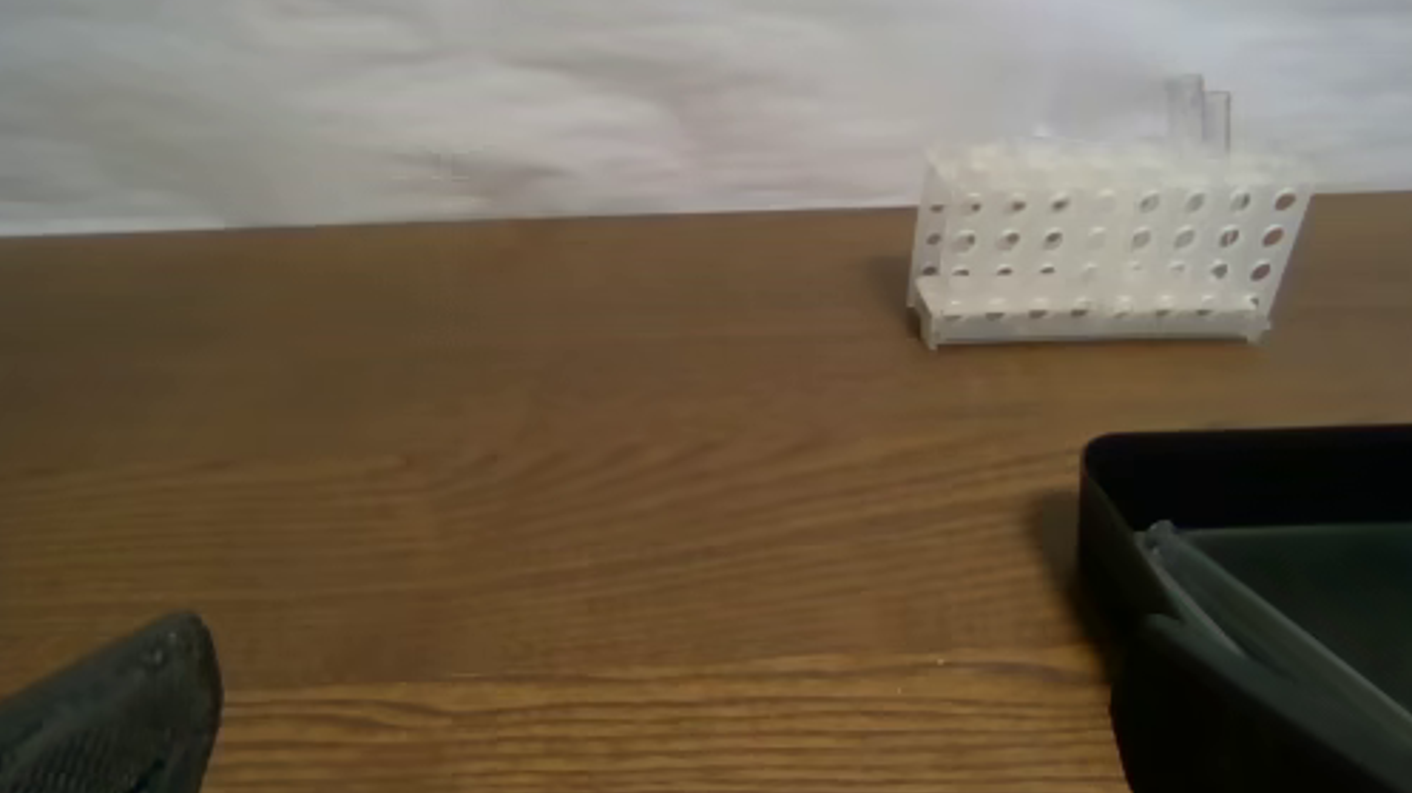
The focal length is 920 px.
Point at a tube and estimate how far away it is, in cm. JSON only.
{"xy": [1248, 629], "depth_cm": 31.4}
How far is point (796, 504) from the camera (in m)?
0.38
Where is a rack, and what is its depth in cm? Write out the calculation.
Location: (1106, 245)
Opposite edges: (919, 216), (1308, 206)
Size in the image = √((1308 − 919)² + (216 − 206)²) = 389 px
Physical size ≈ 18.6 cm
Distance = focal length × physical size / size in the image = 920 × 18.6 / 389 = 44.0 cm
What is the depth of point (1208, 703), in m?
0.08
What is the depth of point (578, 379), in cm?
46.7
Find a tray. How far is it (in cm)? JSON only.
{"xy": [1362, 470], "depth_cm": 35.0}
